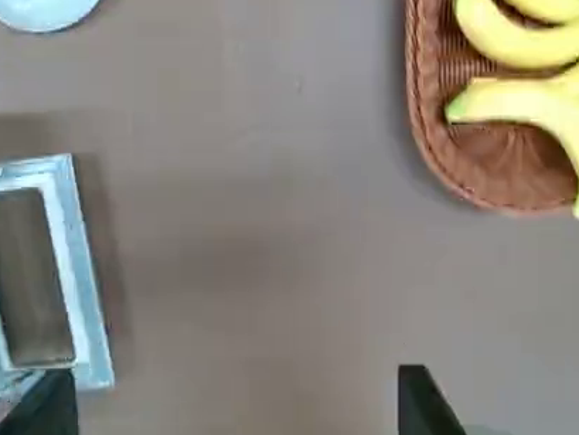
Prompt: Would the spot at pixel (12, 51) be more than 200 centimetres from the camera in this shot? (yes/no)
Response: No

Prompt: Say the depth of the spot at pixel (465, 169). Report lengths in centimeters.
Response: 60.6 centimetres

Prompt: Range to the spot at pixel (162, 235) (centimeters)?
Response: 67.3 centimetres

